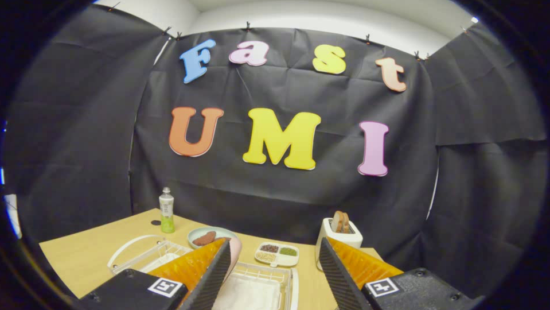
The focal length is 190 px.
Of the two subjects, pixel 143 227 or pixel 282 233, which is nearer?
pixel 143 227

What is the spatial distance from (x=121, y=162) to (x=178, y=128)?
1.533 feet

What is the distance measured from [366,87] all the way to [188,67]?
3.370 ft

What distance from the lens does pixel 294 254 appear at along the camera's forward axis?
1.904ft

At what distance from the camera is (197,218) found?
2.851ft

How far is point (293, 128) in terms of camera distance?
0.870 meters

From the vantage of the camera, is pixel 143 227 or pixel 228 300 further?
pixel 143 227

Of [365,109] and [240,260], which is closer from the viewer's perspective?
[240,260]

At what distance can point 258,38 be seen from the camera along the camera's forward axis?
896 millimetres

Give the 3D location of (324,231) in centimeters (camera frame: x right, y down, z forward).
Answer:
(16.9, 29.5, 56.5)

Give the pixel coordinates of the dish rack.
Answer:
(288, 302)

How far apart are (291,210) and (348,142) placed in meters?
0.464

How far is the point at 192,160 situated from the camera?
892 mm

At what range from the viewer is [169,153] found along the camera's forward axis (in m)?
0.902

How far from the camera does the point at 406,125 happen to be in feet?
2.625

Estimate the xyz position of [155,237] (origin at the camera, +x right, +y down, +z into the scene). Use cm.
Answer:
(-47.0, 35.4, 53.6)

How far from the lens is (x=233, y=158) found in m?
0.881

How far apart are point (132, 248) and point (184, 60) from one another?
46.22 inches
